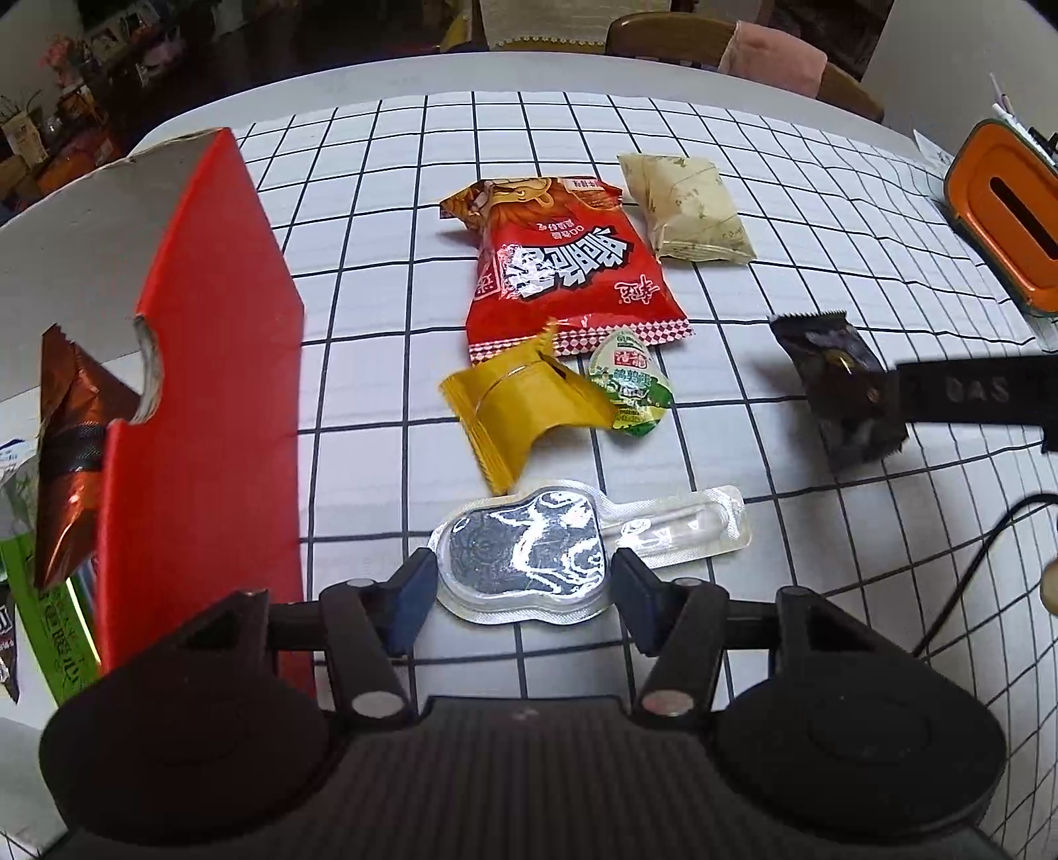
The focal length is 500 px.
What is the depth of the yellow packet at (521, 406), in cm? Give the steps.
True size ~ 5.0 cm
Endpoints: (469, 439), (575, 373)
Size in pixels = sqrt((575 - 469)**2 + (439 - 373)**2) = 125 px
Distance from the camera = focal length * true size / size in pixels = 500 * 5.0 / 125 = 20.0 cm
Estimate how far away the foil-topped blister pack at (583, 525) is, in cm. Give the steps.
True size ~ 4.8 cm
Endpoints: (572, 481), (605, 608)
Size in pixels = sqrt((605 - 572)**2 + (608 - 481)**2) = 131 px
Distance from the camera = focal length * true size / size in pixels = 500 * 4.8 / 131 = 18.3 cm
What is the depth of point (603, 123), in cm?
32.4
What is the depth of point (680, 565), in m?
0.183
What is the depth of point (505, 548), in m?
0.168
